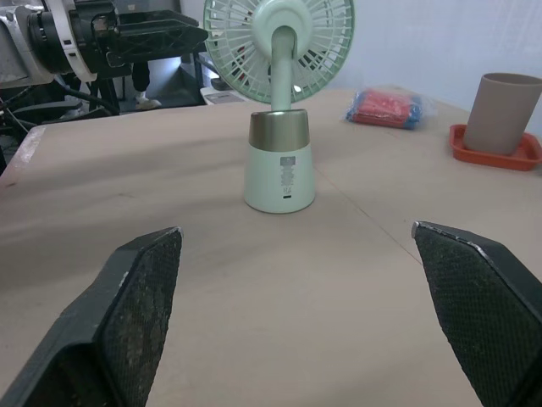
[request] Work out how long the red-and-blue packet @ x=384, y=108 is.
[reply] 12 centimetres.
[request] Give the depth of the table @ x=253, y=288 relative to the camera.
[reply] 26 centimetres.
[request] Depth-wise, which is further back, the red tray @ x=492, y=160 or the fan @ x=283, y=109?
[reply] The red tray.
